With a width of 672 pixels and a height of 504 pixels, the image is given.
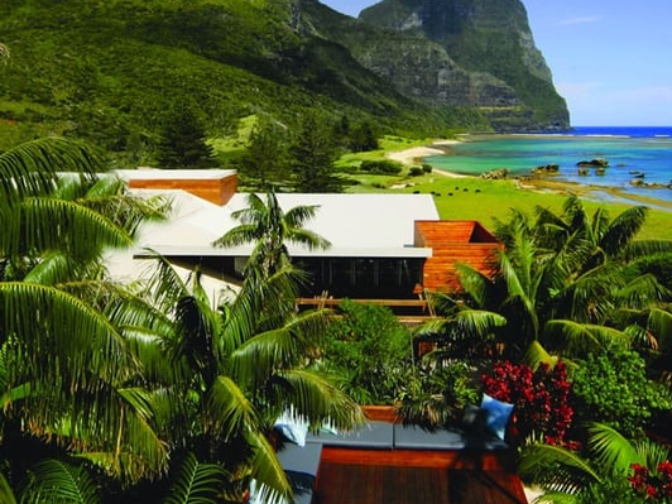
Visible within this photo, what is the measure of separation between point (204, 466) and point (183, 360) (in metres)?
1.26

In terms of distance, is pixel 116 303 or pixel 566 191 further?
pixel 566 191

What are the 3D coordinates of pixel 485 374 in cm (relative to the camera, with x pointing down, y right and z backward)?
(222, 276, -1126)

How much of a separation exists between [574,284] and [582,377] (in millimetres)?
3197

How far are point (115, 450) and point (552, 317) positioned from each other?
8.87m

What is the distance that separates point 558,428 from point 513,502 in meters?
1.21

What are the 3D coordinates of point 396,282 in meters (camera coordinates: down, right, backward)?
(0.79, 1.68, -16.95)

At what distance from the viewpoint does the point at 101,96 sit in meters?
55.0

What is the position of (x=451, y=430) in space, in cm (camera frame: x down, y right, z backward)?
(300, 196, -1046)

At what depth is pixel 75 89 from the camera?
5427 centimetres

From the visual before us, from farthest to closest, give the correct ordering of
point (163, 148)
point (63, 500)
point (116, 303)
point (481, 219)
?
point (163, 148) → point (481, 219) → point (116, 303) → point (63, 500)

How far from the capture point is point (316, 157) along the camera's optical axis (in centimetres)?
4365

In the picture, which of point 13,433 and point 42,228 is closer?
point 42,228

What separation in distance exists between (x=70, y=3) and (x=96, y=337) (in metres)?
86.5

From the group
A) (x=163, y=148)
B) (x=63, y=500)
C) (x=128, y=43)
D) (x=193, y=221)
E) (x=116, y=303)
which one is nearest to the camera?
(x=63, y=500)

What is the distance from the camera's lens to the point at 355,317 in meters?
11.8

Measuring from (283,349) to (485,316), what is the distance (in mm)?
5409

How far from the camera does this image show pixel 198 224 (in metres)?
17.2

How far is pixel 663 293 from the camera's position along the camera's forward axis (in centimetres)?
1457

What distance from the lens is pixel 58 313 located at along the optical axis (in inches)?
177

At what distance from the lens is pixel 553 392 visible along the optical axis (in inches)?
351

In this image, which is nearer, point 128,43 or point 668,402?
point 668,402

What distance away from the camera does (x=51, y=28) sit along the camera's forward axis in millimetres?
66639
